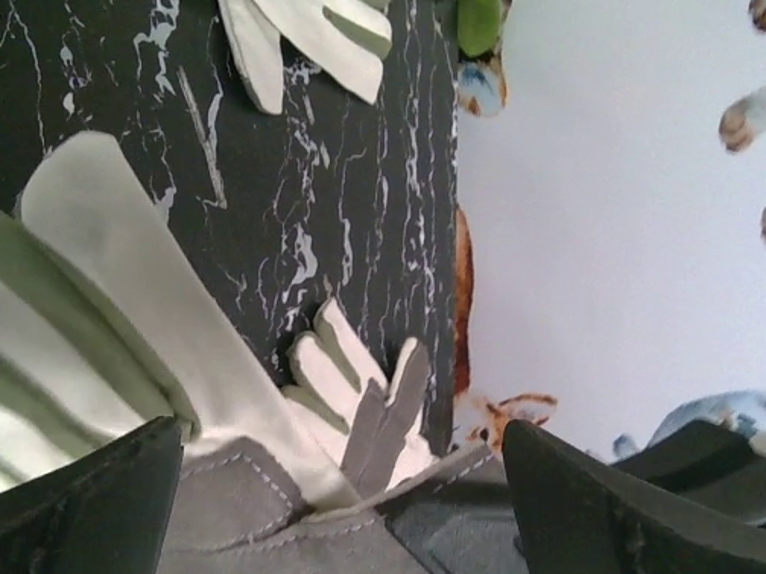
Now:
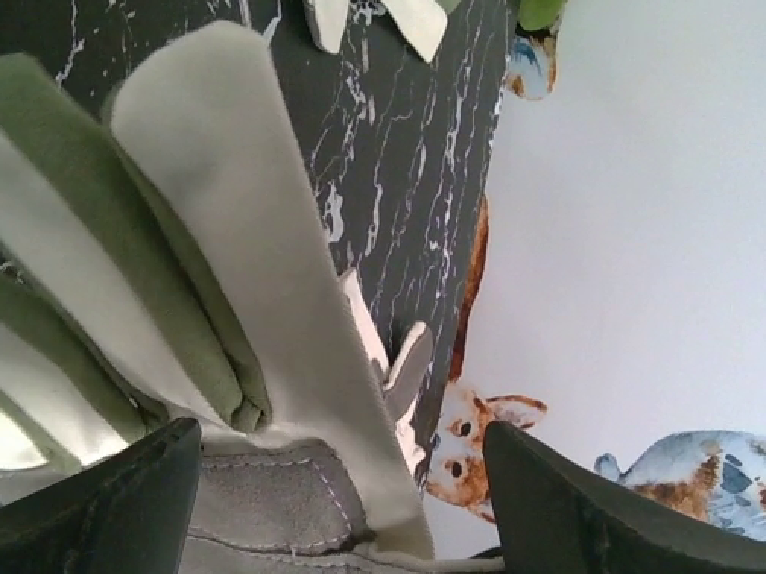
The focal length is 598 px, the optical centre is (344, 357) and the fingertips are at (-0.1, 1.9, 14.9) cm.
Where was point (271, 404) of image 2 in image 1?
[198, 415]
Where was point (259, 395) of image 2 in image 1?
[186, 409]
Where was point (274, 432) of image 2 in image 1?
[206, 438]
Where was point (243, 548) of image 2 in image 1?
[214, 551]
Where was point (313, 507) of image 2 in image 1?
[255, 494]
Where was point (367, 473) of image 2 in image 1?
[291, 454]
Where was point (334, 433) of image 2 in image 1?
[255, 427]
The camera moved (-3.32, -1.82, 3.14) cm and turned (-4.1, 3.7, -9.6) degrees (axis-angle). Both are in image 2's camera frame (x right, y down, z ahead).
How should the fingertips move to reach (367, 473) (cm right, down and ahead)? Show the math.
Match in image 1: (291, 454)
Lens distortion: small
Corrected for the turn = (291, 454) rotated by (4.1, -3.7, 9.6) degrees = (241, 398)
Parallax in x = 241 − 367 = -126 px
Pixels from centre = 241 − 344 = -103 px
Depth = (focal length × move right − pixels from centre × move ahead) / parallax = (598 × (-3.32) − (-103) × 3.14) / (-126) = (-1985.36 − (-323.42)) / (-126) = -1661.94 / (-126) = 13.2 cm
Right of the camera = (x − centre x) × depth / focal length = (367 − 344) × 13.2 / 598 = 0.5 cm
Down from the camera = (y − centre y) × depth / focal length = (473 − 357) × 13.2 / 598 = 2.6 cm
From the fingertips = (right, down, depth) − fingertips = (0.5, 2.6, 13.2) − (-0.1, 1.9, 14.9) = (0.6, 0.7, -1.7) cm
Between the fingers? yes
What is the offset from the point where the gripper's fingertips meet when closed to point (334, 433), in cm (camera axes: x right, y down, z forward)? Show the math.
Match in image 1: (255, 427)
Lens distortion: small
Corrected for the turn = (255, 427) rotated by (4.1, -3.7, 9.6) degrees = (209, 366)
Parallax in x = 209 − 334 = -125 px
Pixels from centre = 209 − 344 = -135 px
Depth = (focal length × move right − pixels from centre × move ahead) / parallax = (598 × (-3.32) − (-135) × 3.14) / (-125) = (-1985.36 − (-423.9)) / (-125) = -1561.46 / (-125) = 12.5 cm
Right of the camera = (x − centre x) × depth / focal length = (334 − 344) × 12.5 / 598 = -0.2 cm
Down from the camera = (y − centre y) × depth / focal length = (433 − 357) × 12.5 / 598 = 1.6 cm
From the fingertips = (right, down, depth) − fingertips = (-0.2, 1.6, 12.5) − (-0.1, 1.9, 14.9) = (-0.1, -0.3, -2.4) cm
Between the fingers? no
